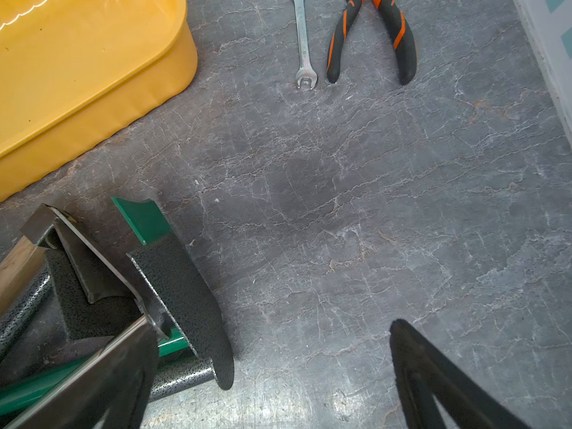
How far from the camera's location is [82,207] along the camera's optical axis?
0.820 ft

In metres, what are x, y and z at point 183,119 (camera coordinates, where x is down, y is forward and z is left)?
(-0.102, 0.265, 0.118)

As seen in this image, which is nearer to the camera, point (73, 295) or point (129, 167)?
point (73, 295)

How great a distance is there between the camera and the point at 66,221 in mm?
209

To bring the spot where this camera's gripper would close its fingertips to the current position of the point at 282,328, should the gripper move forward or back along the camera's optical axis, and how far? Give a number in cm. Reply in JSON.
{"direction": "forward", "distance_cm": 13.0}

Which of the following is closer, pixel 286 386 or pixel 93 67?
pixel 286 386

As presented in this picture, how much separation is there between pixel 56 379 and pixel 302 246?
241 mm

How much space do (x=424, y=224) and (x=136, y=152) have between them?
31.2cm

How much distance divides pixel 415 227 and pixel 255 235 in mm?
156

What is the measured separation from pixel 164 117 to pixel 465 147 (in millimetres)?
323

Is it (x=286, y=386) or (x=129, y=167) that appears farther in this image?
(x=129, y=167)

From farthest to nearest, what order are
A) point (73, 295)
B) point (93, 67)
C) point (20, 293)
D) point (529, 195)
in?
point (93, 67), point (529, 195), point (20, 293), point (73, 295)

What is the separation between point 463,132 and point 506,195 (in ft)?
0.227

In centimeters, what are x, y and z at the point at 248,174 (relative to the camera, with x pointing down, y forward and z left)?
(-4.0, 25.3, 4.0)

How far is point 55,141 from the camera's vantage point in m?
0.213

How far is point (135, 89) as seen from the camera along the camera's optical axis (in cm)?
21.6

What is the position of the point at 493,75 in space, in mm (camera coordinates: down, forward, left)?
(-137, 265, -219)

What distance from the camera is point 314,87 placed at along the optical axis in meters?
0.268

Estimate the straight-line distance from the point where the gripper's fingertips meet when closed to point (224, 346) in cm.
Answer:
13.2

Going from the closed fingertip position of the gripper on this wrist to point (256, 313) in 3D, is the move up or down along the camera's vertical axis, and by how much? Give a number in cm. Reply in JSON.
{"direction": "down", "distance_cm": 3.9}

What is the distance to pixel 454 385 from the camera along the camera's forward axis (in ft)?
0.224

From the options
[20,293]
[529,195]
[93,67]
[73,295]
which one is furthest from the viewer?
[93,67]

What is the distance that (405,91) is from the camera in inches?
10.41

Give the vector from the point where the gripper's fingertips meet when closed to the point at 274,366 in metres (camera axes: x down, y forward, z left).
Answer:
(0.080, 0.124, 0.006)

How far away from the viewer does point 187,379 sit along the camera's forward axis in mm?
191

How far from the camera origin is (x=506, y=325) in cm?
22.4

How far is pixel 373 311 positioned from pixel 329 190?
11.3 centimetres
